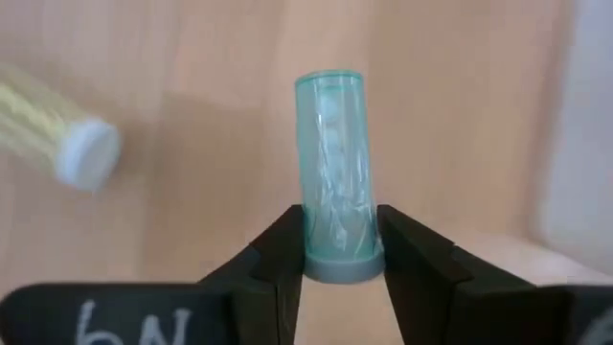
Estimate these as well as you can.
[request] Planning a pinch grasp: is the translucent teal cylindrical bottle narrower than the 1.8 inches finger gap? Return a boolean.
[reply] True
[request] Tell me how long the translucent teal cylindrical bottle is, end to end. (in inches)
[reply] Estimated 2.5 inches.
